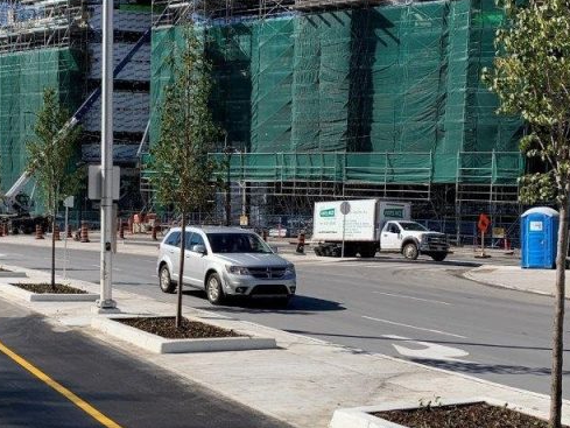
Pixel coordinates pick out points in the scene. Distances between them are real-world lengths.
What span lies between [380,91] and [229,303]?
29.6 meters

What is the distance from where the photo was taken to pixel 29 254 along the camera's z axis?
38479 millimetres

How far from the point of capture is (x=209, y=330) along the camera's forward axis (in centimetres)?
1426

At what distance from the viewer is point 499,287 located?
90.0 feet

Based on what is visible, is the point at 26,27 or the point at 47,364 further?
the point at 26,27

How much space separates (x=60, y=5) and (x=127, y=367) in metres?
61.9

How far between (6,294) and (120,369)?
378 inches

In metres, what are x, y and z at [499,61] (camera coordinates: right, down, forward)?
(1.83, -1.31, 8.35)

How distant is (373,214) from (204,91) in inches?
891

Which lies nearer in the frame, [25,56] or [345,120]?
[345,120]

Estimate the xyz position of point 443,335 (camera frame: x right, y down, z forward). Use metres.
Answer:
(2.72, 2.11, 16.40)

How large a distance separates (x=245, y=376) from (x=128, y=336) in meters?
3.11

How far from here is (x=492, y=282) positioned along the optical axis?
2858cm

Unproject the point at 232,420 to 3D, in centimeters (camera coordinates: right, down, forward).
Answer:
(-51, 202, 897)

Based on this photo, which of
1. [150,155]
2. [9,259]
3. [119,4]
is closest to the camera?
[150,155]

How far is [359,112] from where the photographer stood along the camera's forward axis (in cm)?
4916

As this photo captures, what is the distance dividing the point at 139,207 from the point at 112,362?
187 ft

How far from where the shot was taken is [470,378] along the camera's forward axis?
462 inches

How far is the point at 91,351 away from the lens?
12.8 metres

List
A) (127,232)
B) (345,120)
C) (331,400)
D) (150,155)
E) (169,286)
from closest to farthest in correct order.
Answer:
(331,400), (150,155), (169,286), (345,120), (127,232)

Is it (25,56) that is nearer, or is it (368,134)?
(368,134)

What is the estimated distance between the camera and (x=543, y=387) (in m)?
11.5

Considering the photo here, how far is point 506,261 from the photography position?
38133 mm
